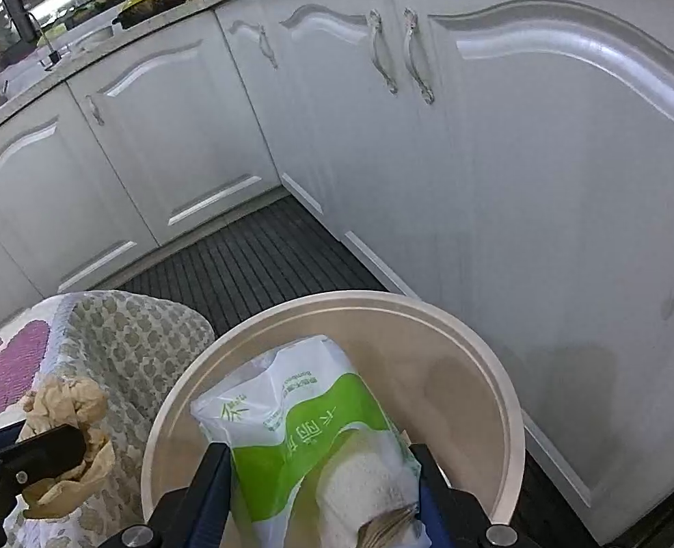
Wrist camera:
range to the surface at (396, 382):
14.7 inches
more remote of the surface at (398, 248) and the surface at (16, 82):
the surface at (16, 82)
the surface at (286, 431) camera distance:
4.4 inches
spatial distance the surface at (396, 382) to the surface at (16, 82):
67.6 inches
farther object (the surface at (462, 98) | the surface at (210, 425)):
the surface at (462, 98)
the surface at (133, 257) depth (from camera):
51.5 inches
